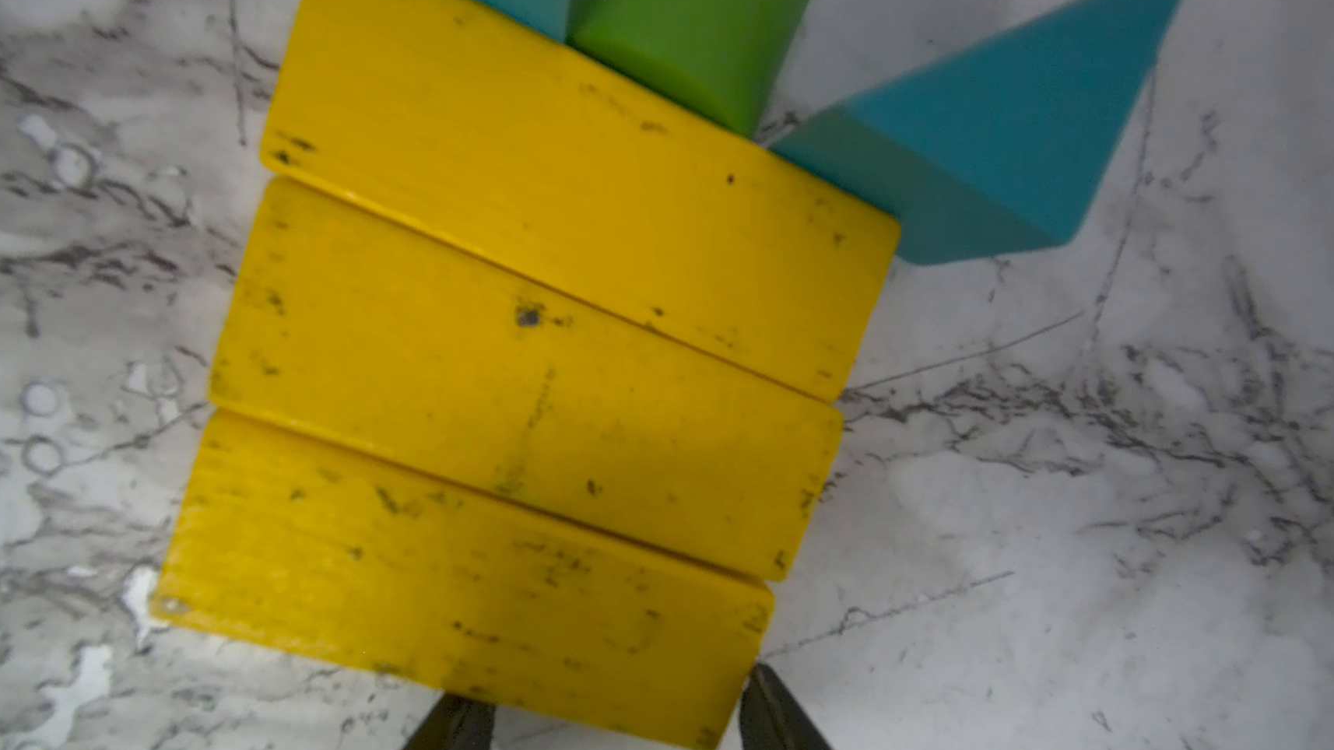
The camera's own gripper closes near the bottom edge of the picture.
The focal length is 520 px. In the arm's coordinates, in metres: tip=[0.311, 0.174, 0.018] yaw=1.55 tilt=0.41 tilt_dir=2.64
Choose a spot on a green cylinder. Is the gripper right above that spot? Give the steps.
Green cylinder: at (689, 21)
Spot straight below the gripper: (626, 705)
Error right in the picture ≈ 0.005 m
Error up in the picture ≈ 0.101 m
Picture right, in the arm's axes = (cos(yaw), sin(yaw)) = (cos(1.55), sin(1.55)) = (0.021, 1.000)
Picture up, in the arm's axes = (-sin(yaw), cos(yaw)) = (-1.000, 0.021)
Move = error right × picture right + error up × picture up = 0.005 × (0.021, 1.000) + 0.101 × (-1.000, 0.021) = (-0.101, 0.007) m
Target = tip + move = (0.311, 0.174) + (-0.101, 0.007) = (0.210, 0.181) m
Length of the move = √((-0.101)² + 0.007²) = 0.101 m
Lined up (within 0.02 m)? 0.101 ≥ 0.02, so no
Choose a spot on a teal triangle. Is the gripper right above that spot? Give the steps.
Teal triangle: at (979, 144)
Spot straight below the gripper: (626, 705)
Error right in the picture ≈ 0.040 m
Error up in the picture ≈ 0.085 m
Picture right, in the arm's axes = (cos(yaw), sin(yaw)) = (cos(1.55), sin(1.55)) = (0.021, 1.000)
Picture up, in the arm's axes = (-sin(yaw), cos(yaw)) = (-1.000, 0.021)
Move = error right × picture right + error up × picture up = 0.040 × (0.021, 1.000) + 0.085 × (-1.000, 0.021) = (-0.084, 0.042) m
Target = tip + move = (0.311, 0.174) + (-0.084, 0.042) = (0.227, 0.216) m
Length of the move = √((-0.084)² + 0.042²) = 0.094 m
Lined up (within 0.02 m)? 0.094 ≥ 0.02, so no
